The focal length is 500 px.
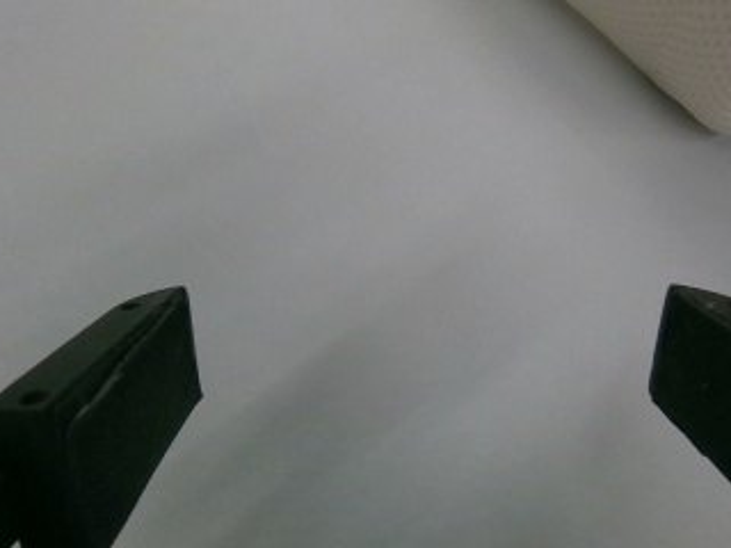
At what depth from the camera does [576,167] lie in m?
0.187

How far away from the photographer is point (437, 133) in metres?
0.188

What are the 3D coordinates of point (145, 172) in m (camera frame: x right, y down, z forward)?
(-0.075, -0.035, 0.171)

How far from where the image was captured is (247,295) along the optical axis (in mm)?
157

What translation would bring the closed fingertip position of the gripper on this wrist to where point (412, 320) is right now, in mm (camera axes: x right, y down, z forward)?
(3, 7, 45)

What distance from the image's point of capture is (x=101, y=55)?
18.9cm

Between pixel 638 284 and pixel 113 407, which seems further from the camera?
pixel 638 284

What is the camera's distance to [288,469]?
5.43 inches

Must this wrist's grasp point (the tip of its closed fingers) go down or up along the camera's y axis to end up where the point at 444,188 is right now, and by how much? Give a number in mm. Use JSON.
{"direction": "up", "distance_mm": 38}

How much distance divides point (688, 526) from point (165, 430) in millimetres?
147

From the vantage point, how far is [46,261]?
15.6cm

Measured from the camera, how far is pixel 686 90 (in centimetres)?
18.9

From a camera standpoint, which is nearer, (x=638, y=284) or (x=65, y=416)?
(x=65, y=416)

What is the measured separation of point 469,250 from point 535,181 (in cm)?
4.0

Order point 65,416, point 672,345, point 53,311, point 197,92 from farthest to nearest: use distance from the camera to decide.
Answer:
1. point 197,92
2. point 53,311
3. point 672,345
4. point 65,416

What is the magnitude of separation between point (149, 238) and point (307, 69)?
90 millimetres

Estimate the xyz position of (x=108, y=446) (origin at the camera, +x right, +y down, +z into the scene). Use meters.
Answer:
(-0.035, 0.023, 0.067)

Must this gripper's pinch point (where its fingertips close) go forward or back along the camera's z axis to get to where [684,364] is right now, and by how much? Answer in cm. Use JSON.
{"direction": "back", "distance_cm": 2.9}

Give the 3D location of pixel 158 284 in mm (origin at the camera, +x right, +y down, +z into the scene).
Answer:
(-64, 3, 156)

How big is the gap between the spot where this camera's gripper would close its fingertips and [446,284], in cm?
5.3

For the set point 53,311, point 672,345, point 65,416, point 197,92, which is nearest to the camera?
point 65,416

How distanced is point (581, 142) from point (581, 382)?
9.5cm

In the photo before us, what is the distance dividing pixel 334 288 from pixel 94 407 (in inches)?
3.94

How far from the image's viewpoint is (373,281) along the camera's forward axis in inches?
6.38

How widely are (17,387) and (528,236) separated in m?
0.153

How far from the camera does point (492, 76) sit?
0.202 m
